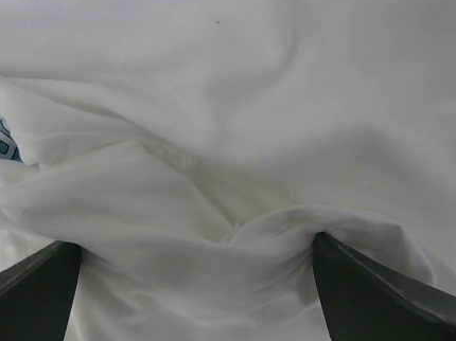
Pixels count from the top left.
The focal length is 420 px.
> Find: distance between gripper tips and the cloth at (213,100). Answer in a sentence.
Measured from the fingertips, the cloth at (213,100) is 0.052 metres away.
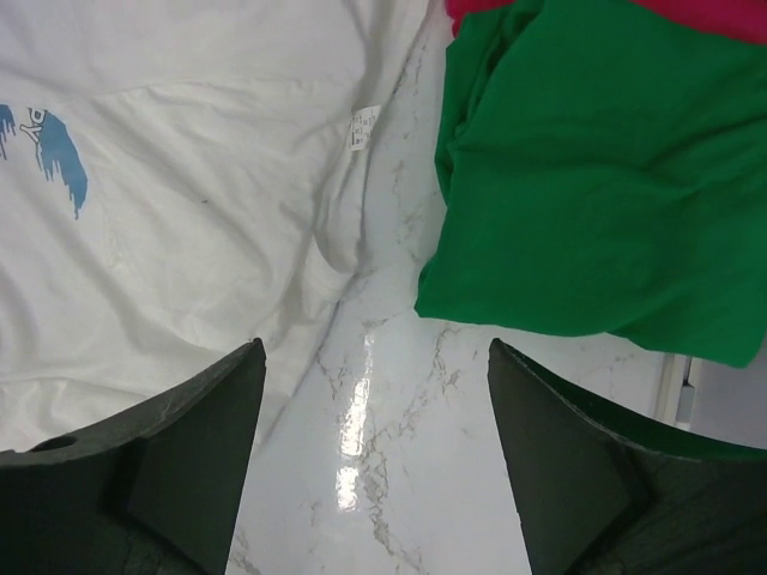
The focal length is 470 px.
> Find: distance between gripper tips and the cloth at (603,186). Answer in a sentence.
Measured from the fingertips, the cloth at (603,186) is 0.186 metres away.
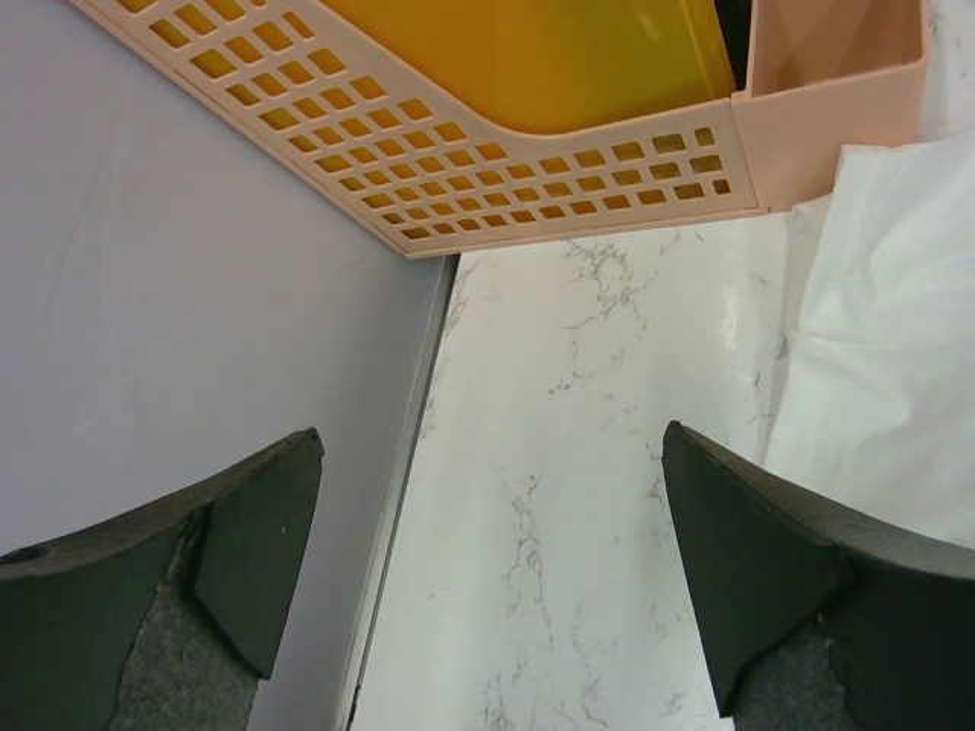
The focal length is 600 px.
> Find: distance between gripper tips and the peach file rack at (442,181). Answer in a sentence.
Measured from the fingertips, the peach file rack at (442,181) is 0.243 metres away.
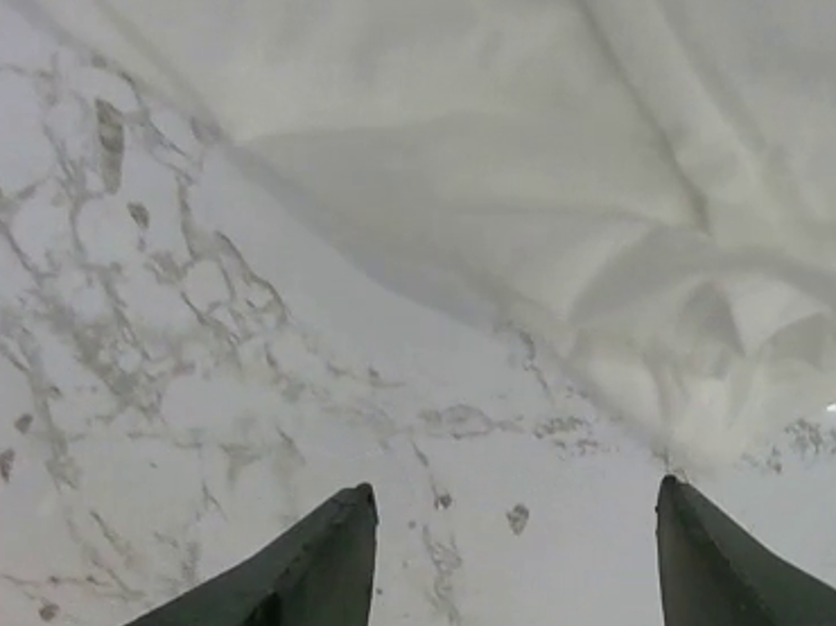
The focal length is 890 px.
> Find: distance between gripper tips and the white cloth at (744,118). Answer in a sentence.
Measured from the fingertips, the white cloth at (744,118) is 0.134 metres away.
